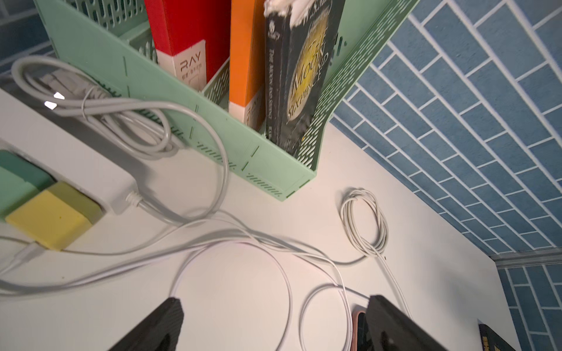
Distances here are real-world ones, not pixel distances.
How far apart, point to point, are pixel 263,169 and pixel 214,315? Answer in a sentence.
In the real scene, pixel 263,169 and pixel 214,315 are separated by 0.171 m, point to point.

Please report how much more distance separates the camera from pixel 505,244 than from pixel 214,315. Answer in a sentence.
Subtracting the depth of pixel 214,315 from that of pixel 505,244 gives 0.445 m.

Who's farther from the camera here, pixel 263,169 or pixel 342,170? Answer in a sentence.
Of pixel 263,169 and pixel 342,170, the more remote from the camera is pixel 342,170.

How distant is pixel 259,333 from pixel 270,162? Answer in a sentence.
Going straight from pixel 270,162 to pixel 259,333 covers 0.192 m.

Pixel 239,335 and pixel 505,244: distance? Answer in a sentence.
The actual distance between pixel 239,335 and pixel 505,244 is close to 0.928 m.

